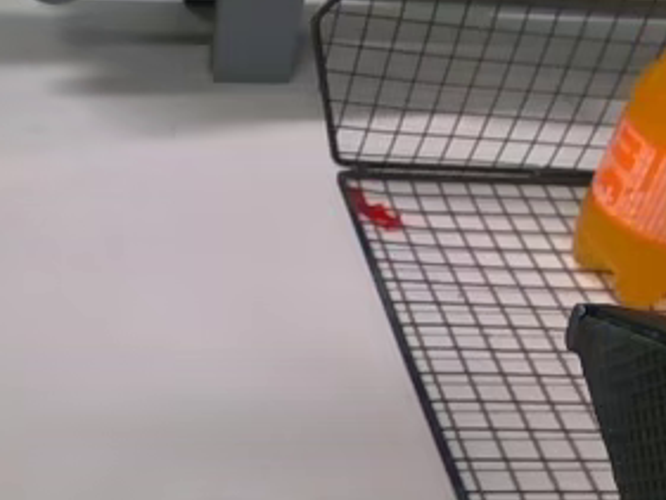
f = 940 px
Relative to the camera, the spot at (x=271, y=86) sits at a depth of 483 mm.
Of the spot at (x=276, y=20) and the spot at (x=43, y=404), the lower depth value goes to the spot at (x=43, y=404).
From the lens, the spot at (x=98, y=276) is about 340 mm away.
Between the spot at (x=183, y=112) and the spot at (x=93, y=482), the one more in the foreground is the spot at (x=93, y=482).
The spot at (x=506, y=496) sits 292 mm from the camera.
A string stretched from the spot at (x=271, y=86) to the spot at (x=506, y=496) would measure 261 mm.
